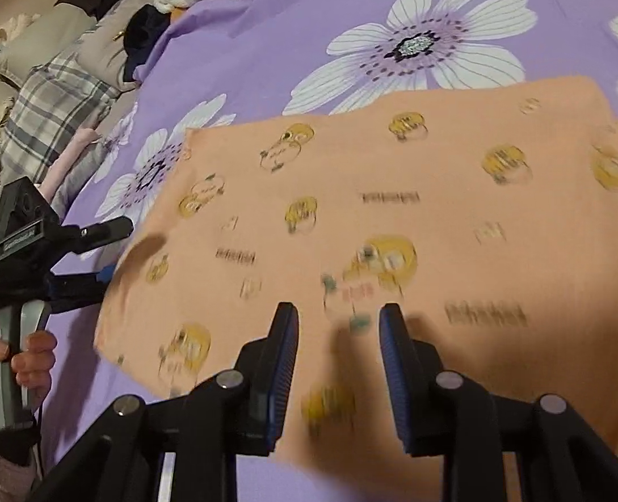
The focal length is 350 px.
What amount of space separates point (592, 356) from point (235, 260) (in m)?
0.204

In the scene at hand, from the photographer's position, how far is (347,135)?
23.7cm

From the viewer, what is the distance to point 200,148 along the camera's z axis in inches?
13.05

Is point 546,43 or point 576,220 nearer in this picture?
point 576,220

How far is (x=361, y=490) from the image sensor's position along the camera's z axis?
120 mm

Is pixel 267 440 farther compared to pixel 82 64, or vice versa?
pixel 82 64

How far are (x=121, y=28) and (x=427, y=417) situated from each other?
1.102 metres

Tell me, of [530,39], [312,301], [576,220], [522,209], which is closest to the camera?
[576,220]

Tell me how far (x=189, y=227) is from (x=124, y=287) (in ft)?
0.277

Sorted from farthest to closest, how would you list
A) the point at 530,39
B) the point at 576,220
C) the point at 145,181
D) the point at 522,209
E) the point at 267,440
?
the point at 145,181 → the point at 530,39 → the point at 522,209 → the point at 576,220 → the point at 267,440

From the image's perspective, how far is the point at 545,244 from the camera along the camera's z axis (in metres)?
0.128

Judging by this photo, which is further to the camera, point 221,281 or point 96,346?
point 96,346

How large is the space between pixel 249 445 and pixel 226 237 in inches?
7.24

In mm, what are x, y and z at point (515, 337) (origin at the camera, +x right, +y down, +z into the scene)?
(79, 35, 116)

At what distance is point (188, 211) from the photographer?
0.926ft

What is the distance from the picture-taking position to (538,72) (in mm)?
183

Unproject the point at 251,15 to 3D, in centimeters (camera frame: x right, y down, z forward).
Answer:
(-10.0, -36.9, 45.6)

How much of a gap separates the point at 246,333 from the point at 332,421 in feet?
0.245

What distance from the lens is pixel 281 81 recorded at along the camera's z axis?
0.352 meters

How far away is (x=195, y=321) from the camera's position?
21.5 cm

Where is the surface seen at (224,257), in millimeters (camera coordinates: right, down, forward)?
(-57, 5, 232)

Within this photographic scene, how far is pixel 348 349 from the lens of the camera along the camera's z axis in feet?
0.505

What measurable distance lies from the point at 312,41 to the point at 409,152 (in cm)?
26.5
